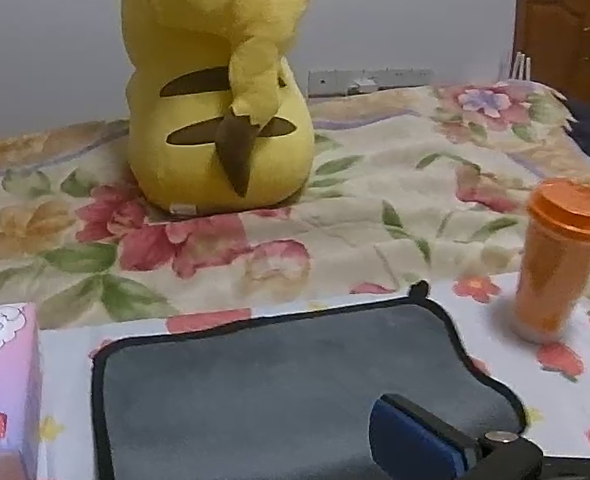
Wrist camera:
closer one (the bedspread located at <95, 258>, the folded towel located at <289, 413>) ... The folded towel
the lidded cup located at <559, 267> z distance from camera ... 18.9 inches
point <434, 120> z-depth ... 39.9 inches
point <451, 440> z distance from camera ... 4.4 inches
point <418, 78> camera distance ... 75.0 inches
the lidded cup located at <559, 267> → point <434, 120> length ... 22.8 inches
